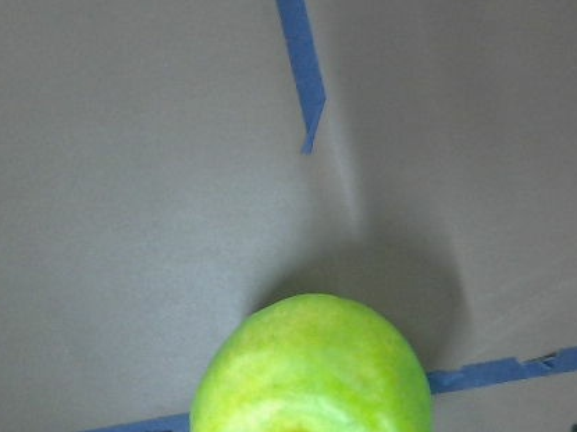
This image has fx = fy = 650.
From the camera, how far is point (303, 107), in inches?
9.3 in, roughly.

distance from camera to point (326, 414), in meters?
I'd estimate 0.184 m.

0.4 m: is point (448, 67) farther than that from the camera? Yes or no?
No.

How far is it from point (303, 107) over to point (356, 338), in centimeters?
My estimate is 8.9 cm.

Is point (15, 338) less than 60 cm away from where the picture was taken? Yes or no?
Yes.

